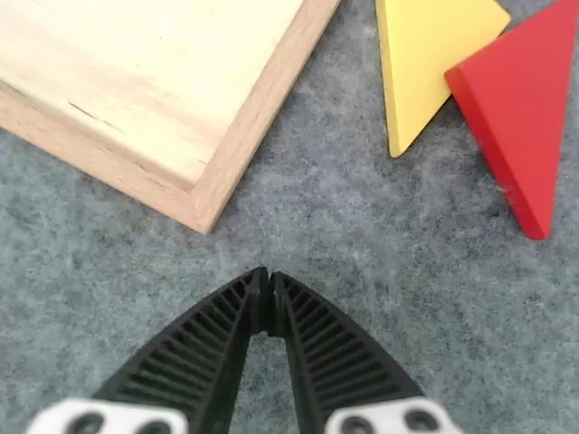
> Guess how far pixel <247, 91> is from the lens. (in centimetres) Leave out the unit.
14.0
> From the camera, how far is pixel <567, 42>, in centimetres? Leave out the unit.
14.9
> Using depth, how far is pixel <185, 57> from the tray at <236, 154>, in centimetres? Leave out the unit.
3.7
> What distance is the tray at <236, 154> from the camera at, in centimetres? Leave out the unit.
13.4
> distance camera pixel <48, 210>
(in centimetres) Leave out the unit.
12.9
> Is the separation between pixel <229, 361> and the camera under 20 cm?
yes
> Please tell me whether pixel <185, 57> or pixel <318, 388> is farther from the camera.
pixel <185, 57>
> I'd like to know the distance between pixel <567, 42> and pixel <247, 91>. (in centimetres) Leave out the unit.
11.8
